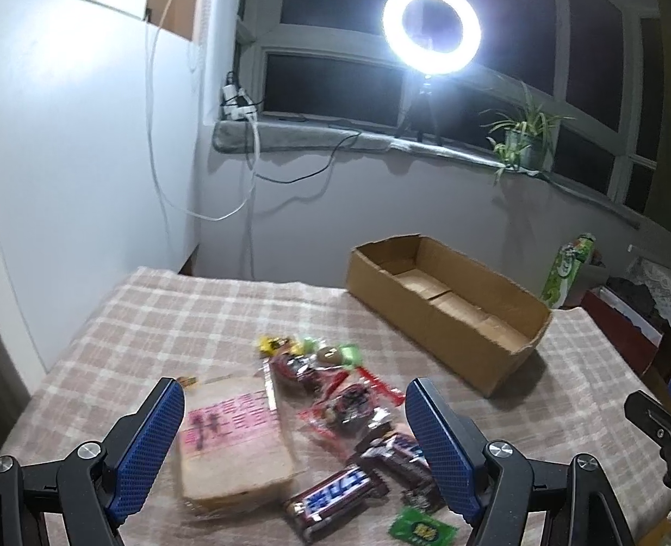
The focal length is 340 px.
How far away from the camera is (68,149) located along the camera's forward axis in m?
0.256

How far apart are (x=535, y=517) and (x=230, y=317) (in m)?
0.384

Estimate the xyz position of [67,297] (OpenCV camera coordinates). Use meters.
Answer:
(-0.300, 0.024, 0.287)

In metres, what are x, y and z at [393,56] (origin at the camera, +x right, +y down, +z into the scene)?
(0.297, -0.996, 1.297)

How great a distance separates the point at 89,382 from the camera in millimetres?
241

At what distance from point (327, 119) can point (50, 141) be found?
1.339 metres

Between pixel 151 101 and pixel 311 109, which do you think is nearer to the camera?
pixel 151 101

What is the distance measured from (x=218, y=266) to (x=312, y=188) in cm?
32.9

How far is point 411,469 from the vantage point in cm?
21.4

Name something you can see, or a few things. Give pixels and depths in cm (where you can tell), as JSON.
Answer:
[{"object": "green sachet", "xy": [421, 532], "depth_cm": 17.5}, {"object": "wrapped sandwich", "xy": [233, 439], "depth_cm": 20.0}, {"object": "checked tablecloth", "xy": [204, 311], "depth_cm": 37.9}, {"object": "empty cardboard box", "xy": [448, 305]}]

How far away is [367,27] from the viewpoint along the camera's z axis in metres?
1.220

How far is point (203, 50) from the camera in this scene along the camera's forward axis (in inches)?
23.98

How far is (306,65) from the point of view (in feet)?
4.317

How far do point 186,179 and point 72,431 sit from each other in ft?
1.969

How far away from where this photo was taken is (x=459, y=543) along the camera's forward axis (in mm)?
172

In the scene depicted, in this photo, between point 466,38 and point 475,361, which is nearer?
point 475,361

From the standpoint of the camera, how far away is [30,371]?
0.687ft

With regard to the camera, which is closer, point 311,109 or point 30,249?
point 30,249
